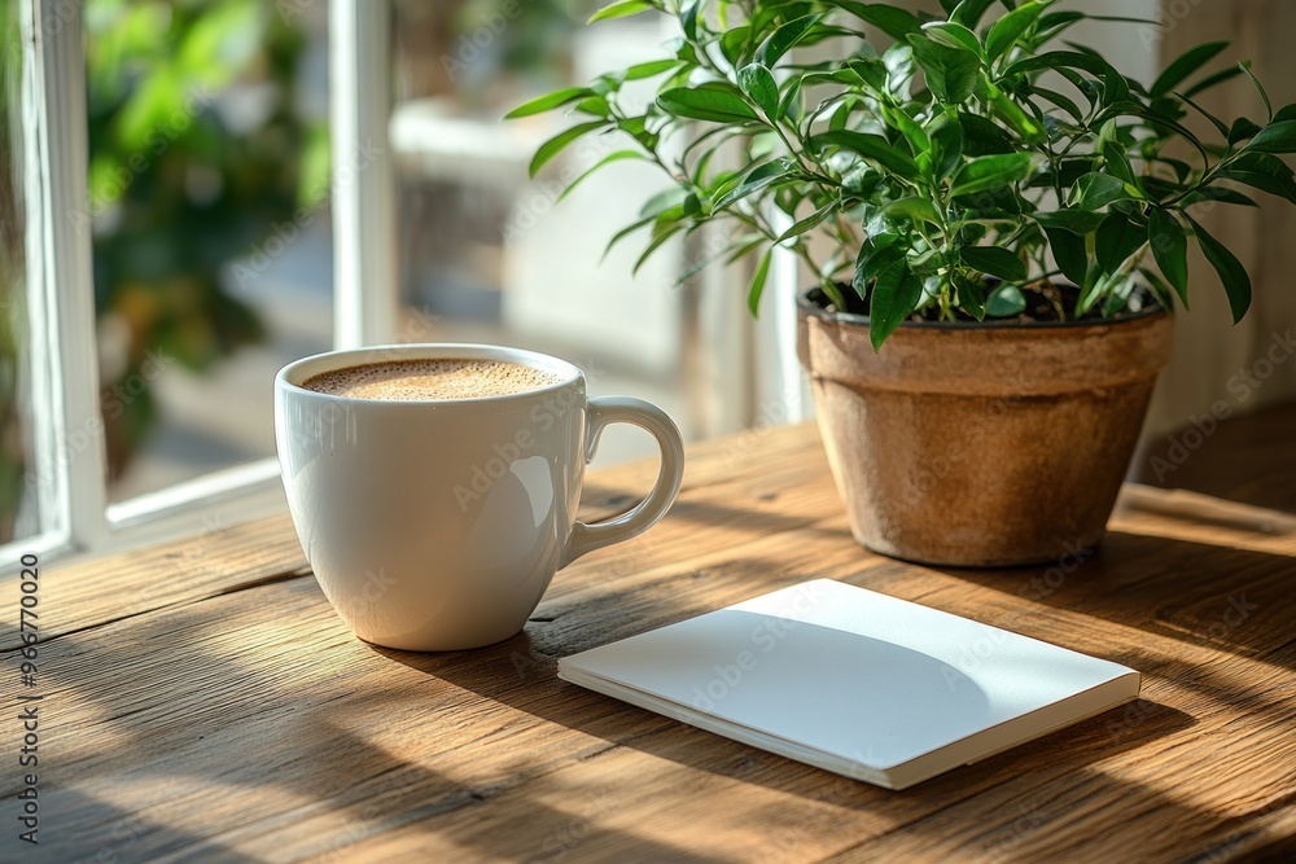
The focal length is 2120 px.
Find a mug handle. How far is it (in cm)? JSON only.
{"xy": [659, 491], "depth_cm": 65.7}
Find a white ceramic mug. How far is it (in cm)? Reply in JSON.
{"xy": [450, 492], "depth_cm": 60.3}
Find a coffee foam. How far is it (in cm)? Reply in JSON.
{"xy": [432, 380], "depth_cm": 64.1}
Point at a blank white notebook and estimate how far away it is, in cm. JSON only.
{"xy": [854, 680], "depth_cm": 59.8}
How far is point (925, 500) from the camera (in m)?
0.704
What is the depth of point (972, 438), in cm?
69.1
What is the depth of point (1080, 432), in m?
0.694
